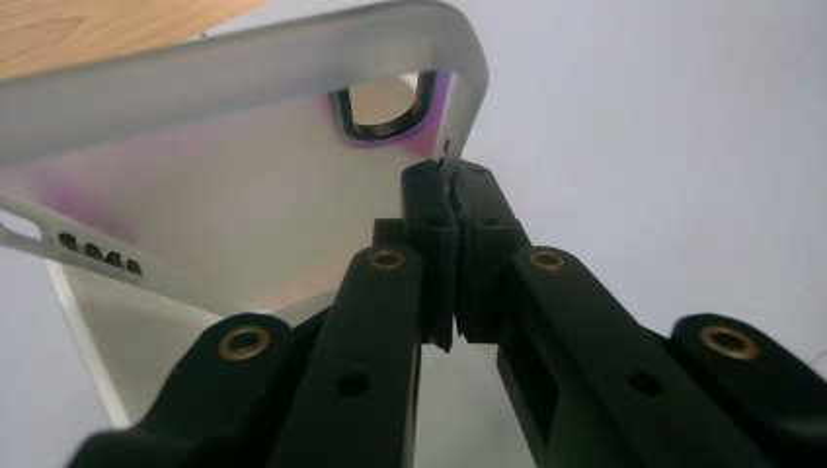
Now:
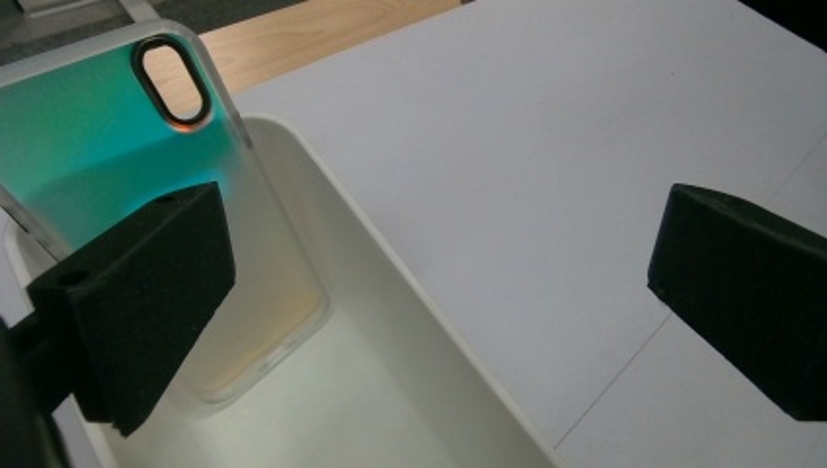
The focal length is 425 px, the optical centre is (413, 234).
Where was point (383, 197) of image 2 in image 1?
[496, 142]
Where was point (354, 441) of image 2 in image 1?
[451, 445]
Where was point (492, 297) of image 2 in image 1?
[623, 285]
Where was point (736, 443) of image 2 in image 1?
out of view
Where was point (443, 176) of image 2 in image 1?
[575, 116]
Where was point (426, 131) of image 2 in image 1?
[556, 48]
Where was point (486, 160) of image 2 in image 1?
[632, 95]
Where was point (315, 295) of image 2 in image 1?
hidden
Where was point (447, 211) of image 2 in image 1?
[576, 166]
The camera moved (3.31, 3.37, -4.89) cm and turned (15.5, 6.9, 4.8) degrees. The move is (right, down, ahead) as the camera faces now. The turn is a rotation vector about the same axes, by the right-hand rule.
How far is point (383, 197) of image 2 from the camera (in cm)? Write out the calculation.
Same point in image 1: (496, 142)
Lens distortion: small
Without the rotation = (496, 142) rotated by (-15.5, -6.9, -4.8) degrees = (439, 255)
Disparity in y = 255 - 197 = 58 px
Pixels from centre = 255 - 234 = 21 px
Depth = (focal length * move down - pixels from centre * move ahead) / disparity = (425 * 3.37 - 21 * (-4.89)) / 58 = (1432.25 - (-102.69)) / 58 = 1534.94 / 58 = 26.5 cm
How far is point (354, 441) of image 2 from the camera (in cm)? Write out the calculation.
Same point in image 1: (451, 445)
Lens distortion: small
Without the rotation = (451, 445) rotated by (-15.5, -6.9, -4.8) degrees = (428, 610)
Disparity in y = 610 - 441 = 169 px
Pixels from centre = 610 - 234 = 376 px
Depth = (focal length * move down - pixels from centre * move ahead) / disparity = (425 * 3.37 - 376 * (-4.89)) / 169 = (1432.25 - (-1838.64)) / 169 = 3270.89 / 169 = 19.4 cm
